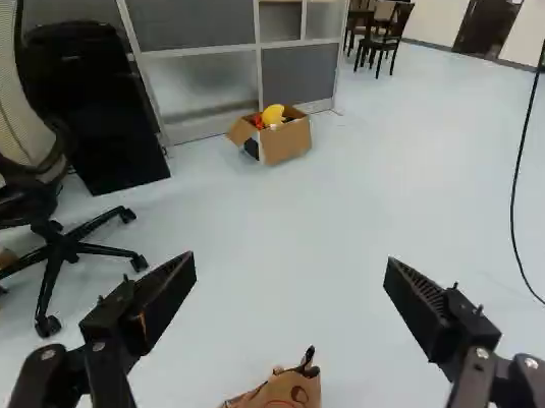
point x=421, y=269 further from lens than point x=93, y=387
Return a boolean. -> True
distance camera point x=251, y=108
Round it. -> 87 inches
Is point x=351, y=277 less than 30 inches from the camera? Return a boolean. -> False
